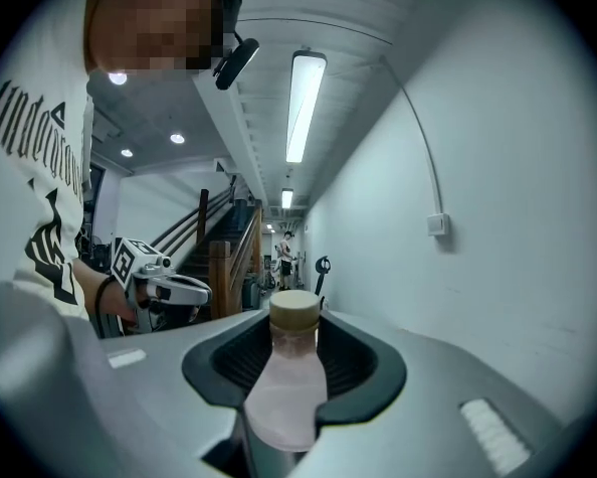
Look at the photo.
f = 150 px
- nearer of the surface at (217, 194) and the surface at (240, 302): The surface at (240, 302).
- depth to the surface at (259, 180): 2.8 m.
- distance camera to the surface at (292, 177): 3.0 m.
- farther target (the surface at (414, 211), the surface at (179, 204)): The surface at (179, 204).
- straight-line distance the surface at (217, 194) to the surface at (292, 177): 2.8 m.
